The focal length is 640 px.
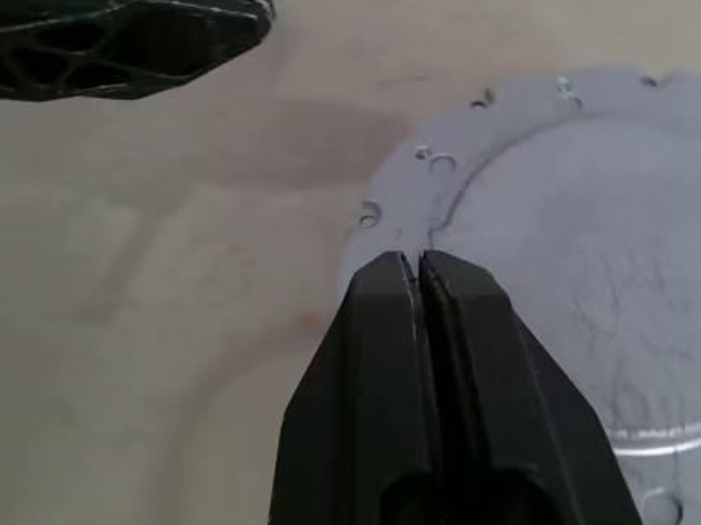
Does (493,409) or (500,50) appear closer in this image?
(493,409)

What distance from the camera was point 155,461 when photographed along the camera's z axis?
0.440 ft

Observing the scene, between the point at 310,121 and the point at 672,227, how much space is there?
11.3 centimetres

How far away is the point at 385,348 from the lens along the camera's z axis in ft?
0.231

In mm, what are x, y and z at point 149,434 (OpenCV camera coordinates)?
(-43, 37, 139)

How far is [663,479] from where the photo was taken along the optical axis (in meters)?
0.088

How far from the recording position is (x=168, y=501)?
0.128 meters

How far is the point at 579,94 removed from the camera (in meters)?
0.119

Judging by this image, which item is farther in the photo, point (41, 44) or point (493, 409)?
point (41, 44)

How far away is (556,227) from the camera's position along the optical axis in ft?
0.354

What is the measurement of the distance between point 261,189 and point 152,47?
0.072 metres

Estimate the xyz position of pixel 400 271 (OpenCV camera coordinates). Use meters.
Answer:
(0.007, 0.001, 0.089)

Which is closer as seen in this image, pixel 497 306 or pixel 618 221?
pixel 497 306

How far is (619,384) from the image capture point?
0.093 meters

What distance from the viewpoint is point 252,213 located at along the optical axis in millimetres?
173

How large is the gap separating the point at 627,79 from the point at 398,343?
0.081 metres

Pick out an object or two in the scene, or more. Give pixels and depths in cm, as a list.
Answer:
- lid [637, 298]: 9.9 cm
